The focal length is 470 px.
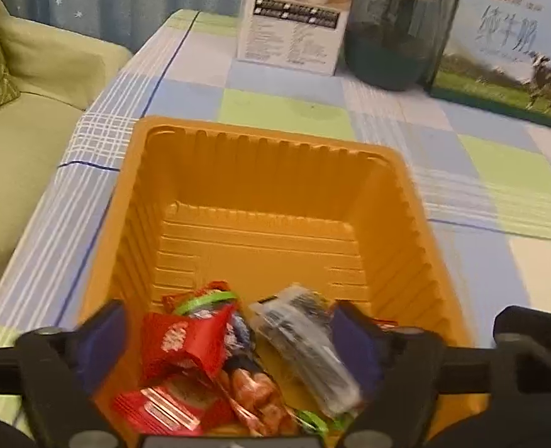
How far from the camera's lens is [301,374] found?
0.264 m

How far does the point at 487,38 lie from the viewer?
0.566m

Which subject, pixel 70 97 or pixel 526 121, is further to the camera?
pixel 70 97

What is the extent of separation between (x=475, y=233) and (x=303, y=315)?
9.17 inches

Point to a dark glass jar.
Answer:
[398, 29]

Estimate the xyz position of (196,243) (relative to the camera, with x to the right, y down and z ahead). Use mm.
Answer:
(-60, 15, 355)

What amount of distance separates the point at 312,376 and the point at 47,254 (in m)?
0.208

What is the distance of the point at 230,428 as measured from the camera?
0.803ft

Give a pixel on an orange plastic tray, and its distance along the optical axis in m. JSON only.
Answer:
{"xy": [263, 149], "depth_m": 0.362}

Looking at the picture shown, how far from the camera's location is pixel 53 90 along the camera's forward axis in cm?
103.9

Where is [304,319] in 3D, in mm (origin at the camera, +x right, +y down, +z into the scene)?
(18, 58, 278)

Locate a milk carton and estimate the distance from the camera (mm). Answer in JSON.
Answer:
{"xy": [521, 42], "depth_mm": 566}

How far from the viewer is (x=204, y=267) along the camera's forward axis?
0.340m

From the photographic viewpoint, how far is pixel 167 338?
253 millimetres

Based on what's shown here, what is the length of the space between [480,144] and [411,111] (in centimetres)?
10.1

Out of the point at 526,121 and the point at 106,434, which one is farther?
the point at 526,121

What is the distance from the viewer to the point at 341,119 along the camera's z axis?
53.1cm

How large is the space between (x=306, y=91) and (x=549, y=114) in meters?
0.405

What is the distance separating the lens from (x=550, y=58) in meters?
0.577

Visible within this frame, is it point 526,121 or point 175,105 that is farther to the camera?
point 526,121
